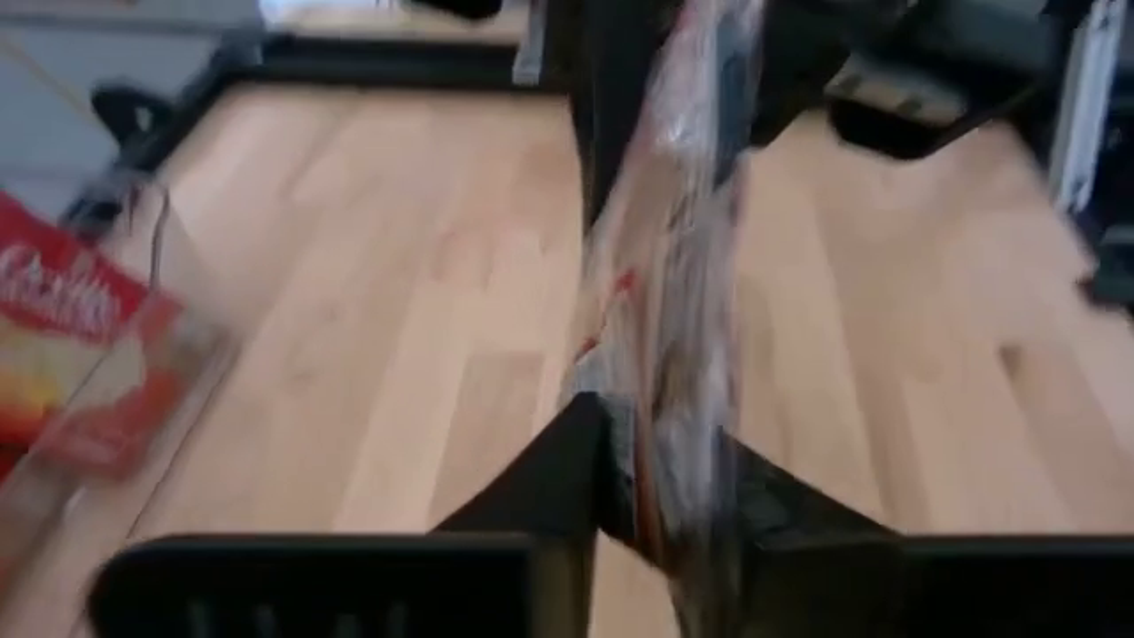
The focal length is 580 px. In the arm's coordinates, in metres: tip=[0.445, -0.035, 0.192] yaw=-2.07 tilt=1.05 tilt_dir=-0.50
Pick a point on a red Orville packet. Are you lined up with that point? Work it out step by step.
Red Orville packet: pixel (89, 321)
Going straight down, the gripper lands at: (624, 425)
Gap right in the picture ≈ -0.269 m
Gap up in the picture ≈ 0.141 m
Picture right, in the arm's axes = (cos(yaw), sin(yaw)) = (cos(-2.07), sin(-2.07)) = (-0.479, -0.878)
Picture up, in the arm's axes = (-sin(yaw), cos(yaw)) = (0.878, -0.479)
Move = gap right × picture right + gap up × picture up = -0.269 × (-0.479, -0.878) + 0.141 × (0.878, -0.479) = (0.253, 0.169) m
New position = tip + move = (0.445, -0.035) + (0.253, 0.169) = (0.698, 0.134) m
Length of the move = √(0.253² + 0.169²) = 0.304 m
Lined up (within 0.02 m)? 0.304 ≥ 0.02, so no
